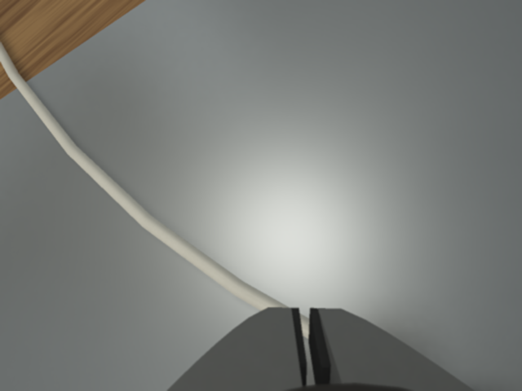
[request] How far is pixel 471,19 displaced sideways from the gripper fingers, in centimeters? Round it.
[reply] Looks like 7 cm to the right.
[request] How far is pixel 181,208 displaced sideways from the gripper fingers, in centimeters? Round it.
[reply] Looks like 5 cm to the left.
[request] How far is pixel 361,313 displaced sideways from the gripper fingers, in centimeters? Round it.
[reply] Looks like 2 cm to the right.
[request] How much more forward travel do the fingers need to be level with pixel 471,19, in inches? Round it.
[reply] Around 3 in forward.
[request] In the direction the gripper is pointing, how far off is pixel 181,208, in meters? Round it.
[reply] 0.06 m more.
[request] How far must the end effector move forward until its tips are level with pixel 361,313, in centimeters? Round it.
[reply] 2 cm along the approach axis.
